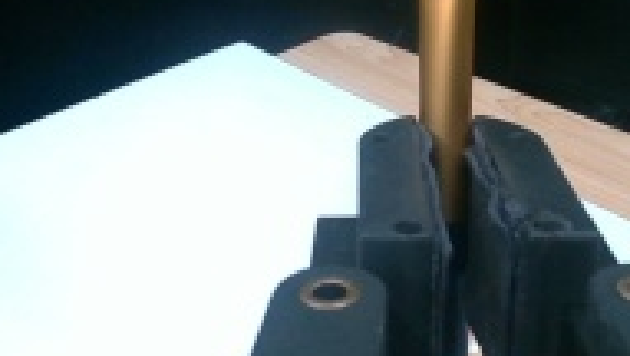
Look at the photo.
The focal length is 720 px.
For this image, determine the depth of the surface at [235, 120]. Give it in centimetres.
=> Estimated at 46.5 centimetres.
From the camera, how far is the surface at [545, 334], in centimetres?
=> Its depth is about 7.6 centimetres.
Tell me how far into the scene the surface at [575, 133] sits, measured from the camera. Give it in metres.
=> The depth is 0.440 metres.
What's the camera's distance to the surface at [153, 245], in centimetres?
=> The camera is 36.9 centimetres from the surface at [153, 245].
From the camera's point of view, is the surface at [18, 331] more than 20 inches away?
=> no
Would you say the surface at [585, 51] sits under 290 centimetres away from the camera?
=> yes
